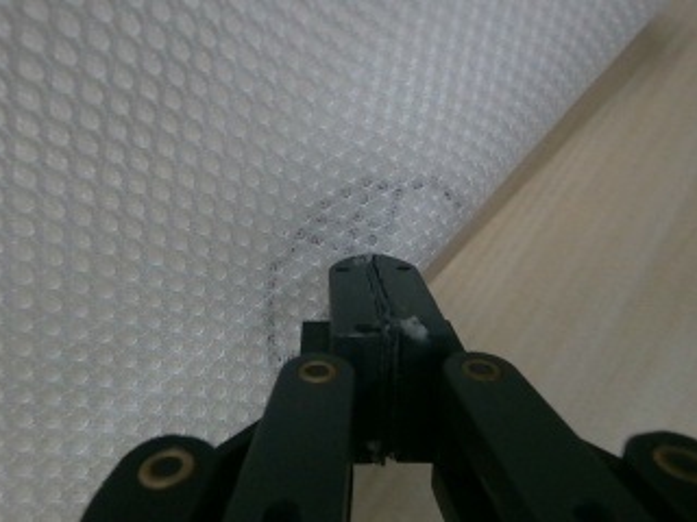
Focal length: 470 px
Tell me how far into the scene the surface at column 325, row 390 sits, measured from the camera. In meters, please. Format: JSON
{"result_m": 0.066}
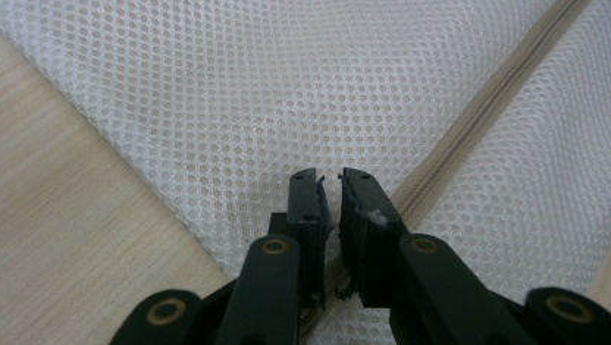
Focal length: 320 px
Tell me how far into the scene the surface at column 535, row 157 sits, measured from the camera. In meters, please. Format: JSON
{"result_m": 0.134}
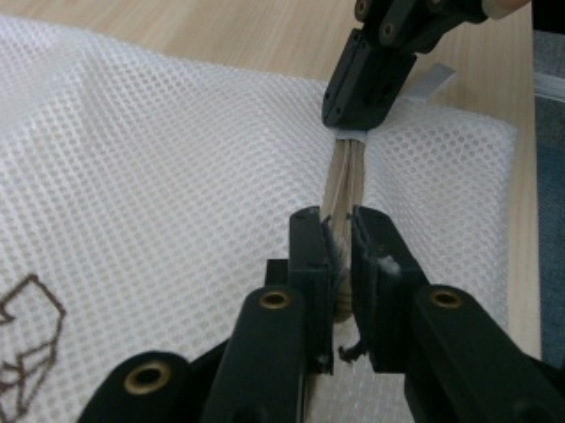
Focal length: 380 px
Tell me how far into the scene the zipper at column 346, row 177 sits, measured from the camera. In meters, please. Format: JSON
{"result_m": 0.160}
